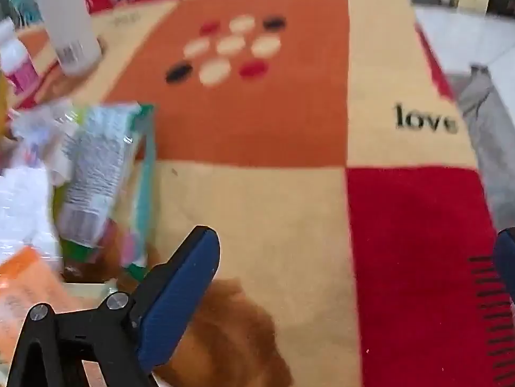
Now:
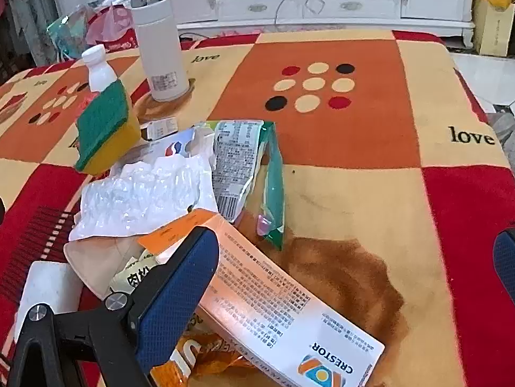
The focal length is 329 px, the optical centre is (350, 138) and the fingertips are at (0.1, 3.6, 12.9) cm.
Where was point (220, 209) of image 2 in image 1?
[70, 235]
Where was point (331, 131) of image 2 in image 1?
[235, 111]
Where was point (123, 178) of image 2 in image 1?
out of view
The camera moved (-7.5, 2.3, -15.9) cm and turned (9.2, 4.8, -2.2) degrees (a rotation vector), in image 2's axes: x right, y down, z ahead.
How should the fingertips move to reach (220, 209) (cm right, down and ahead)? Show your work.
Same point in image 1: (70, 235)
Lens distortion: too large to triangulate
Depth by eye ≈ 25.4 cm
Right of the camera ≈ -10.8 cm
Down from the camera ≈ 5.9 cm
Offset = (right, down, depth) − fingertips = (-10.8, 5.9, 25.4) − (0.1, 3.6, 12.9) = (-10.9, 2.3, 12.5) cm
Between the fingers? no
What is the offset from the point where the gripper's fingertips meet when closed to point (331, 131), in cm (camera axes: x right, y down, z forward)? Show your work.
Same point in image 1: (235, 111)
Lens distortion: small
Corrected for the turn = (235, 111) rotated by (-9.2, -4.8, 2.2) degrees = (203, 159)
Parallax in x = 203 − 331 = -128 px
Pixels from centre = 203 − 350 = -147 px
Depth = (focal length × move right − pixels from centre × move ahead) ÷ parallax = (329 × (-7.5) − (-147) × (-15.9)) ÷ (-128) = (-2467.5 − 2337.3) ÷ (-128) = -4804.8 ÷ (-128) = 37.5 cm
Right of the camera = (x − centre x) × depth ÷ focal length = (331 − 350) × 37.5 ÷ 329 = -2.2 cm
Down from the camera = (y − centre y) × depth ÷ focal length = (131 − 138) × 37.5 ÷ 329 = -0.8 cm
Offset = (right, down, depth) − fingertips = (-2.2, -0.8, 37.5) − (0.1, 3.6, 12.9) = (-2.3, -4.4, 24.6) cm
Between the fingers? no
